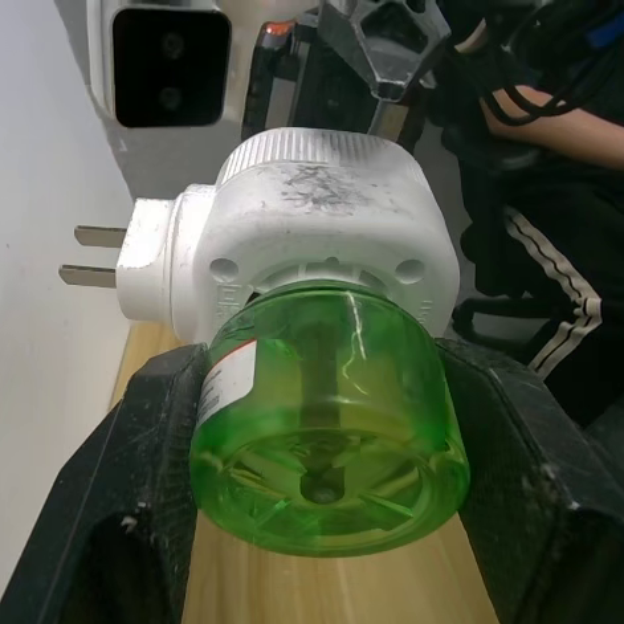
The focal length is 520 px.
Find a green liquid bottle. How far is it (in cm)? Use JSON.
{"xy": [326, 451], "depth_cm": 7.1}
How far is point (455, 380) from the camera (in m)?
0.084
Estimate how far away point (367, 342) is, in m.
0.076
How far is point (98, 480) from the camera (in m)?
0.062
